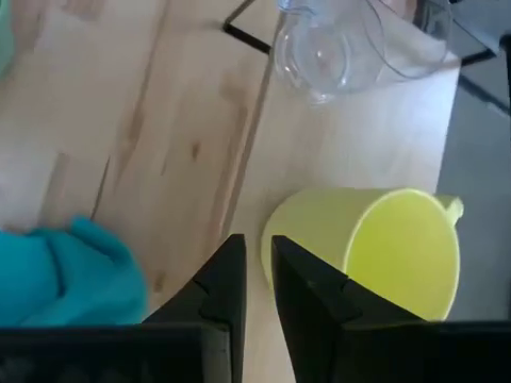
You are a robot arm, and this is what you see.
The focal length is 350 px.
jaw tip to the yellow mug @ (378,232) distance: 130 millimeters
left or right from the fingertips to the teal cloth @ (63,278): left
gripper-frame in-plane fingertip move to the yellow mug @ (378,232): right by 78 millimeters / down by 43 millimeters
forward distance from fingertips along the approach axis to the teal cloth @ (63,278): 149 millimeters
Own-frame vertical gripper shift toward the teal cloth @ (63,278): down
